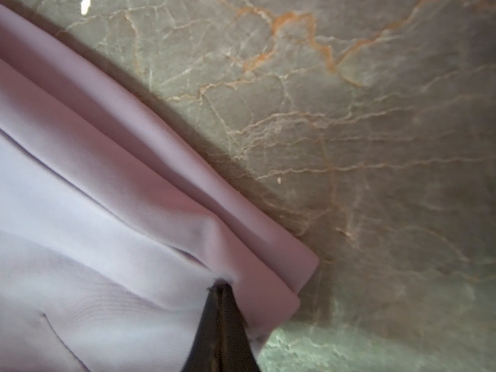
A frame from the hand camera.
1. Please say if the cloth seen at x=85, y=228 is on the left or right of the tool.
left
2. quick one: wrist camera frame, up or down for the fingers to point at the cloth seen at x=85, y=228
up
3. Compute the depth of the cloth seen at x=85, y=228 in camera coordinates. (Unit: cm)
9.7
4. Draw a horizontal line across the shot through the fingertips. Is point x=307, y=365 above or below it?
below
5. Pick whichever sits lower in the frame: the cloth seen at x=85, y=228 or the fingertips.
the fingertips
